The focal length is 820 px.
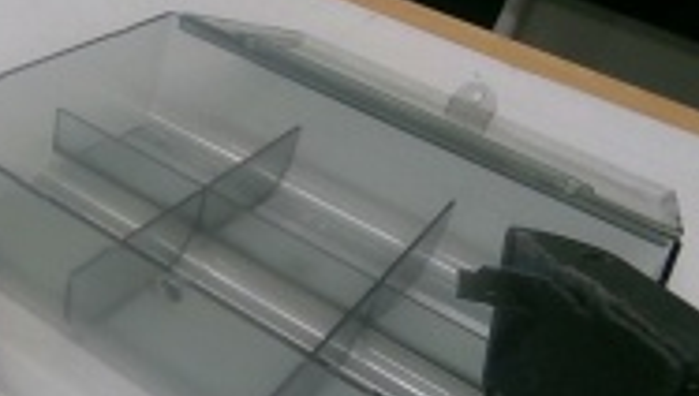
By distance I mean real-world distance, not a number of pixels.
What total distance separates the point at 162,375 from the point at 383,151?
11.9 centimetres

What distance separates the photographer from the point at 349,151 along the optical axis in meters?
0.29

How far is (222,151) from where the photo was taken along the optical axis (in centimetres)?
30.5

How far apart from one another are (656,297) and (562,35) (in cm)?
172.0

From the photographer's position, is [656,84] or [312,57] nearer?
[312,57]

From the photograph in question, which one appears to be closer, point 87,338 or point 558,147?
point 87,338

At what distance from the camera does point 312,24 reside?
44.1 cm

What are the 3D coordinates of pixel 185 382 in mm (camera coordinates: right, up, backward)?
(-40, -45, -192)

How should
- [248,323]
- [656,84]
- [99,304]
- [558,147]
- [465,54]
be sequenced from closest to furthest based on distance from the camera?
[248,323] → [99,304] → [558,147] → [465,54] → [656,84]

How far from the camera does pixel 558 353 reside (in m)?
0.09

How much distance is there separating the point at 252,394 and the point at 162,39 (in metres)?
0.16

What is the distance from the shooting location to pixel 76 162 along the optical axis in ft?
0.85

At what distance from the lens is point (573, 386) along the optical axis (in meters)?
0.09

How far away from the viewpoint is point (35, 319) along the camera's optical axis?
0.21m

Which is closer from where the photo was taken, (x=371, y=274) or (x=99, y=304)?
(x=99, y=304)

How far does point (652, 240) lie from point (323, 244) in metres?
0.10

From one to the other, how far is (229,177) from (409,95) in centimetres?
16.0

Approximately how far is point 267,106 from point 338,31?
159 mm

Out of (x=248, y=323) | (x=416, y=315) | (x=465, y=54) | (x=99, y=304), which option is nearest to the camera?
(x=248, y=323)

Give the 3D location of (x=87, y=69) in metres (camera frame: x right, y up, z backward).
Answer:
(-0.086, 0.043, -0.260)

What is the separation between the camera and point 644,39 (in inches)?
66.78

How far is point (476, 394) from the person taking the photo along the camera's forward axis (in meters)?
0.23

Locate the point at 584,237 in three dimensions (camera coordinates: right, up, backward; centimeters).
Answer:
(6.8, -1.2, -26.3)
